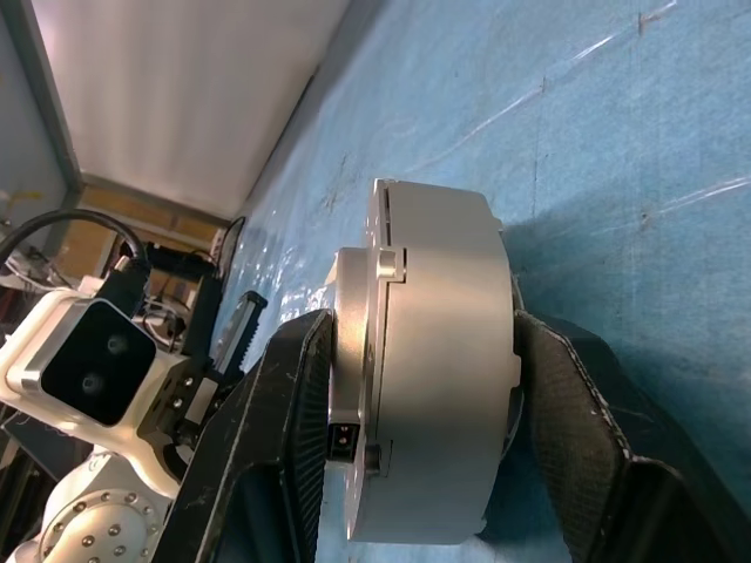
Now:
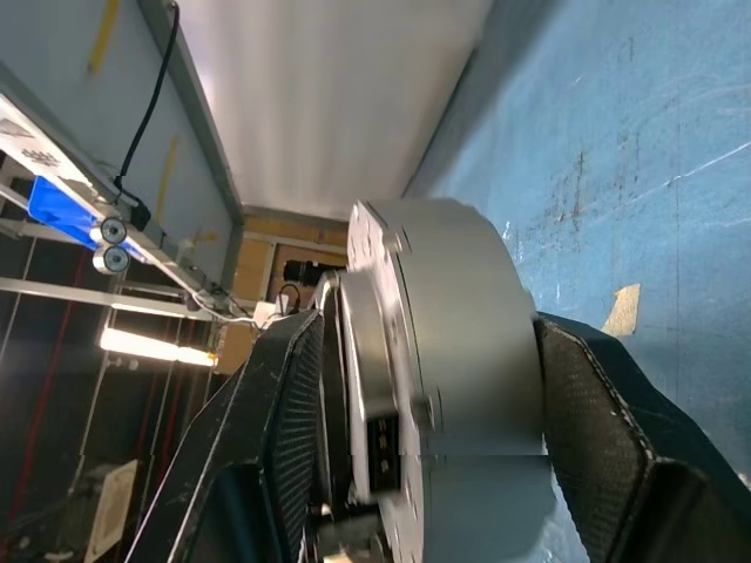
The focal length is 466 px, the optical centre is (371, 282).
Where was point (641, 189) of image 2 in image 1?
[358, 176]
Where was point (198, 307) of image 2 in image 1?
[9, 272]
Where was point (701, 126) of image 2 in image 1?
[386, 135]
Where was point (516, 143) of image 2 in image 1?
[321, 144]
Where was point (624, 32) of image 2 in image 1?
[379, 69]
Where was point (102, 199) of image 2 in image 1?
out of view
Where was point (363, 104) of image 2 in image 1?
[216, 93]
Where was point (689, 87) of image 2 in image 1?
[389, 110]
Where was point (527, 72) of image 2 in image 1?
[338, 89]
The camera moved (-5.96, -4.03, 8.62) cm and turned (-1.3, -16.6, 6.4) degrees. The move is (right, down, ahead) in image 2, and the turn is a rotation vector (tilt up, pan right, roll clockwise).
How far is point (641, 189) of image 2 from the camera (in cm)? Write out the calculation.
Match in image 1: (358, 176)
Lens distortion: small
With the camera's turn undone = (358, 176) rotated by (1.3, 16.6, -6.4) degrees = (483, 156)
Disparity in x = 483 - 641 = -158 px
Pixels from centre = 483 - 371 = 112 px
Depth = (focal length * move right - pixels from centre * move ahead) / disparity = (466 * (-5.96) - 112 * 8.62) / (-158) = (-2777.36 - 965.44) / (-158) = -3742.8 / (-158) = 23.7 cm
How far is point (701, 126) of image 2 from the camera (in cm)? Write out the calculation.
Match in image 1: (386, 135)
Lens distortion: small
With the camera's turn undone = (386, 135) rotated by (1.3, 16.6, -6.4) degrees = (508, 107)
Disparity in x = 508 - 701 = -193 px
Pixels from centre = 508 - 371 = 137 px
Depth = (focal length * move right - pixels from centre * move ahead) / disparity = (466 * (-5.96) - 137 * 8.62) / (-193) = (-2777.36 - 1180.94) / (-193) = -3958.3 / (-193) = 20.5 cm
